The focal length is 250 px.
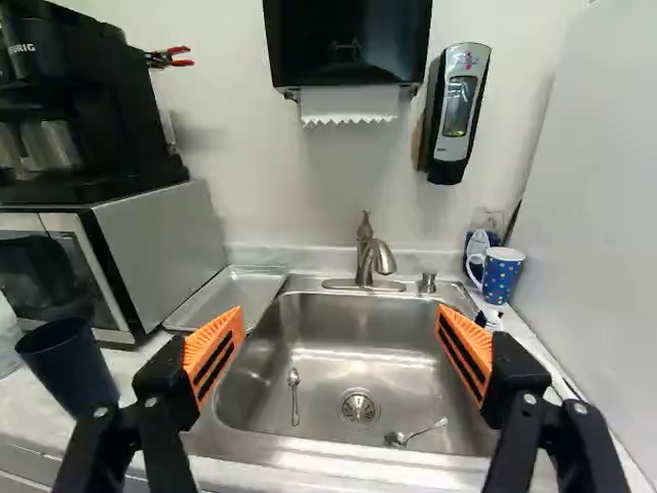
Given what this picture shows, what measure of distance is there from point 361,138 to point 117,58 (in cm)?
55.6

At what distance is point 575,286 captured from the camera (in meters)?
0.470

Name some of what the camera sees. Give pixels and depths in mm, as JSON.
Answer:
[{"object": "dark blue cup", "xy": [70, 371], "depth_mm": 348}, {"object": "dotted mug", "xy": [501, 274], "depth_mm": 630}, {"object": "metal tray", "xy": [231, 294], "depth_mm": 734}]

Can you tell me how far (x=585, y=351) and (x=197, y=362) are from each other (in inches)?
24.41

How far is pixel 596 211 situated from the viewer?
17.00 inches

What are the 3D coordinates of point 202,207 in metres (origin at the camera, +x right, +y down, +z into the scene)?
(-0.390, -0.144, 0.709)

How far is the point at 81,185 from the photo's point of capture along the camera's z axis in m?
0.438

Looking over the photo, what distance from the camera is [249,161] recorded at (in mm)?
754

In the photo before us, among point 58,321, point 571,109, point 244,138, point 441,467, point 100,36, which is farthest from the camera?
point 244,138

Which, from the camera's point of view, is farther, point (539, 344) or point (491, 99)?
point (491, 99)

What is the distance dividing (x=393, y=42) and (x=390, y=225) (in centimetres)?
46.8

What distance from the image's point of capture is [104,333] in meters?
0.509

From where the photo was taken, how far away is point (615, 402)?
0.371 metres

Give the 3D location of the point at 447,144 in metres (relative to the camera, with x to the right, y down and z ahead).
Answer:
(0.263, -0.272, 0.587)

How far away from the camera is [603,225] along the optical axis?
0.419m

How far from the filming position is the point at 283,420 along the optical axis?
1.983ft

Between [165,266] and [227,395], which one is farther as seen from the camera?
[165,266]

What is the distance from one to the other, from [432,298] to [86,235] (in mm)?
778
